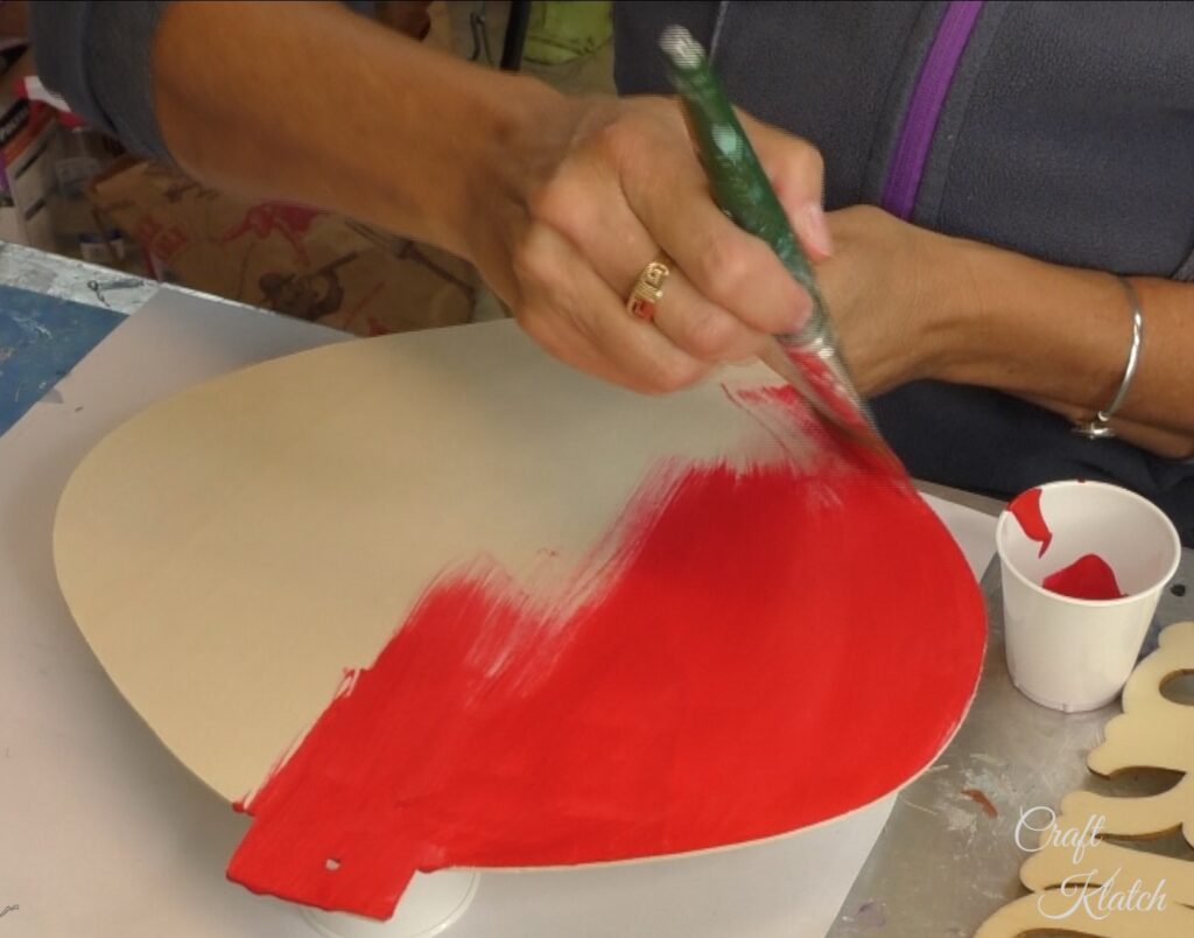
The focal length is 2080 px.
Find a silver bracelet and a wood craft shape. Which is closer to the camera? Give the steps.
Silver bracelet: at (1129, 372), depth ≈ 77.4 cm
Wood craft shape: at (513, 609), depth ≈ 67.7 cm
Comparison: 67.7 < 77.4
Answer: wood craft shape
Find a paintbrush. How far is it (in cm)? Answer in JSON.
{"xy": [775, 231], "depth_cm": 61.3}
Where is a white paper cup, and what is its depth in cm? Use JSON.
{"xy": [1081, 628], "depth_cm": 66.7}
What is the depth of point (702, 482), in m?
0.727
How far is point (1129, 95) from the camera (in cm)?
76.1
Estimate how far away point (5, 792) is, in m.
0.670
